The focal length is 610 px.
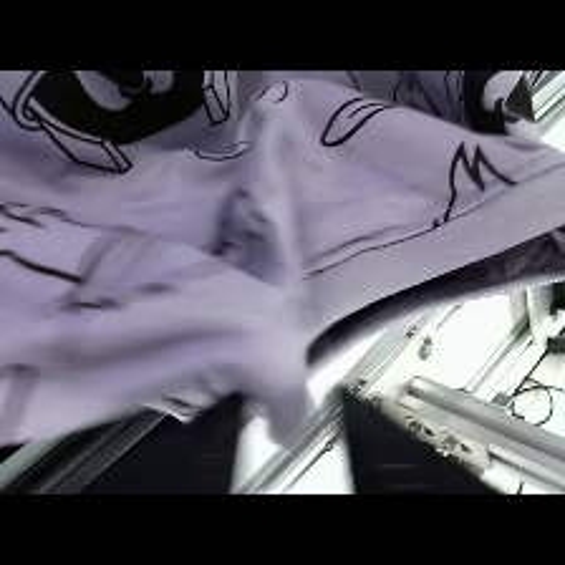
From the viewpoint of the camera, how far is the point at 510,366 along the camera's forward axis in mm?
616

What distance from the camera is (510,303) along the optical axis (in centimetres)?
58.2

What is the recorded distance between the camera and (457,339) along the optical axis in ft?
1.719

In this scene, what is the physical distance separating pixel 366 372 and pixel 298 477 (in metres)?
0.095

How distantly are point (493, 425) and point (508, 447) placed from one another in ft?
0.070

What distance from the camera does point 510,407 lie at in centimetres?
62.9

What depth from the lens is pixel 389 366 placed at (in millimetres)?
463

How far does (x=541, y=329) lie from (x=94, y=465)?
0.474 m

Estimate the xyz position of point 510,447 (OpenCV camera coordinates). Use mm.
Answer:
(167, 105, 412)

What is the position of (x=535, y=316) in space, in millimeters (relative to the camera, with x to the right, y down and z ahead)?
(272, 23, 608)

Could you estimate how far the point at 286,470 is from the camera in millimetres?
439

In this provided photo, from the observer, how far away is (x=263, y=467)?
42.1cm

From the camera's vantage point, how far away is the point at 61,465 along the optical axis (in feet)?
1.119

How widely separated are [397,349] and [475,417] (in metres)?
0.076

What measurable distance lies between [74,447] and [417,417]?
24.9 centimetres

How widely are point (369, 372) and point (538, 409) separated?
303mm

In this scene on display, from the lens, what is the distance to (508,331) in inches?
23.40

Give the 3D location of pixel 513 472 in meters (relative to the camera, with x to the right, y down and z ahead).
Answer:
(0.168, 0.122, 0.410)
